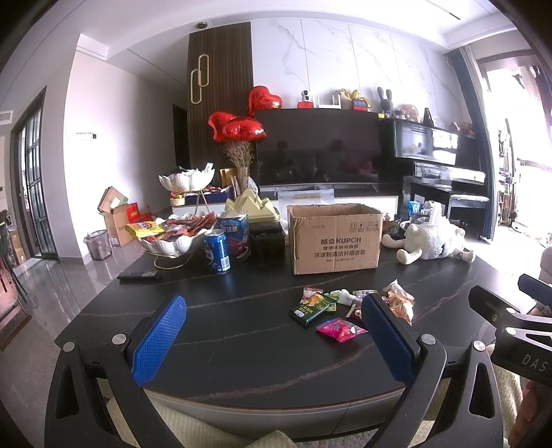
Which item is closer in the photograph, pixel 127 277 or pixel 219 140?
pixel 127 277

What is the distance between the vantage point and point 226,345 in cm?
32.7

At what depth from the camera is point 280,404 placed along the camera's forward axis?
21.7 centimetres

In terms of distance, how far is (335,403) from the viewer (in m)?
0.209

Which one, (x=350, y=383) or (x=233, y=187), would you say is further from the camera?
(x=233, y=187)

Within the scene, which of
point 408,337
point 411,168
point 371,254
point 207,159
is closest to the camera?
point 408,337

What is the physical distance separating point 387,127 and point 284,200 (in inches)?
63.72

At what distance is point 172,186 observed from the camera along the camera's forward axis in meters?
0.617

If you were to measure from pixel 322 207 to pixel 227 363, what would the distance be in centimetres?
48.1

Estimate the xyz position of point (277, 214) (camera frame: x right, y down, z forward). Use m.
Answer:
(0.014, -0.068, 0.730)

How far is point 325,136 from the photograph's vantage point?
171.3 centimetres

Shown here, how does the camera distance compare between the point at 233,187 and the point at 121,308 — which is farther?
the point at 233,187

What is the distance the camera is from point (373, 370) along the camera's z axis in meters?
0.248

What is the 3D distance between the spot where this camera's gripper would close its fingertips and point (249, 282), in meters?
0.401

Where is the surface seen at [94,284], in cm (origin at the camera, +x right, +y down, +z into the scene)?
(-136.8, 38.6, 115.9)

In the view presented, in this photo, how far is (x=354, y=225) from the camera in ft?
1.565

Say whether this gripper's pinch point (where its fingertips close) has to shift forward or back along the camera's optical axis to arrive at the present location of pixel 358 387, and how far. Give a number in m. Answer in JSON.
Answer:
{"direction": "forward", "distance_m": 0.096}

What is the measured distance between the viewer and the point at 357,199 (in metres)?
1.598

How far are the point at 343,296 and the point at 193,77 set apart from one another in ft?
7.149

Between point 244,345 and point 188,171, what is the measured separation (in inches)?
22.85

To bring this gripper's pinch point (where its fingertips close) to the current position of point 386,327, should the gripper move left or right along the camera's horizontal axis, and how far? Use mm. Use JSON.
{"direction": "right", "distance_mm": 52}

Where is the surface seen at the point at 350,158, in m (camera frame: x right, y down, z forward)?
(0.714, -0.707, 1.781)

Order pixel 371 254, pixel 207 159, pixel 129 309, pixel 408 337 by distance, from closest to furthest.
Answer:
pixel 408 337
pixel 129 309
pixel 371 254
pixel 207 159

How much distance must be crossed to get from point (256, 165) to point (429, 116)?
72.92 inches

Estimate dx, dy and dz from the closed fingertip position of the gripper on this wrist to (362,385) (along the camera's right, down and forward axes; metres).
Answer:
(0.128, 0.182, 0.098)

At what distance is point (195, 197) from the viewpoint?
5.394 feet

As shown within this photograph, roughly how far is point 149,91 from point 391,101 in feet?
10.933
